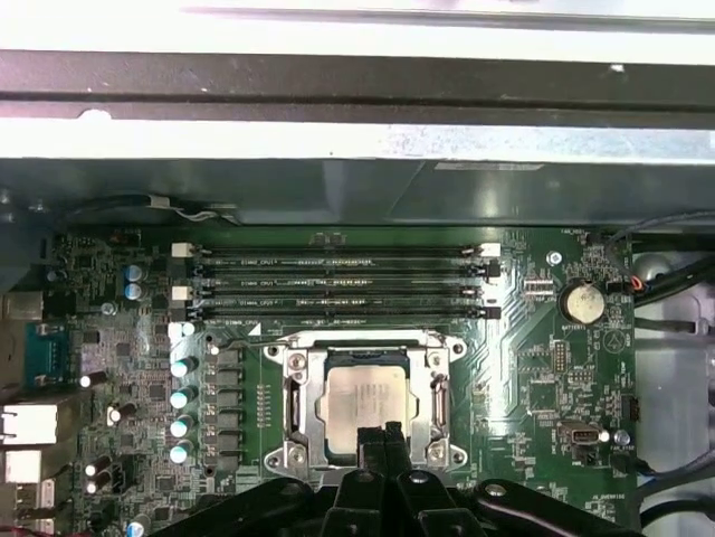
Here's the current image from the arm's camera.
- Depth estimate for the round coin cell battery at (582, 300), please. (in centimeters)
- Approx. 22.7 centimeters.
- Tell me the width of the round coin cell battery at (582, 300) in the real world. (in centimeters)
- Approx. 2.3 centimeters.
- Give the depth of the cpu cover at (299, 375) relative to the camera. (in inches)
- Approx. 8.7 inches.
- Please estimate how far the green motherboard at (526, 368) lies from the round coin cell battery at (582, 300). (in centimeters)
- Approx. 4.5 centimeters.
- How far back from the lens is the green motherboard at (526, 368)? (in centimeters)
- Approx. 23.0 centimeters.
